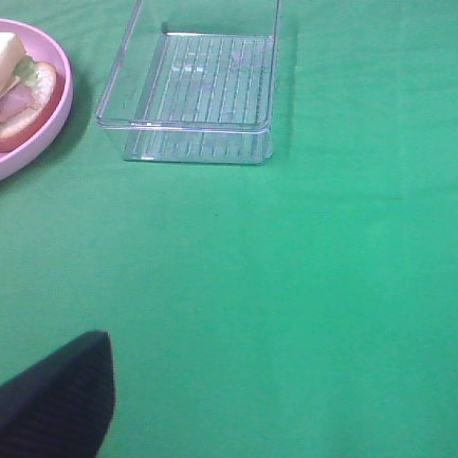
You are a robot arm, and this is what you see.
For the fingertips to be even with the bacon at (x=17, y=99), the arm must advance 34.8cm.
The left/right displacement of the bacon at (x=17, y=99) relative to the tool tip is 22.7cm to the left.
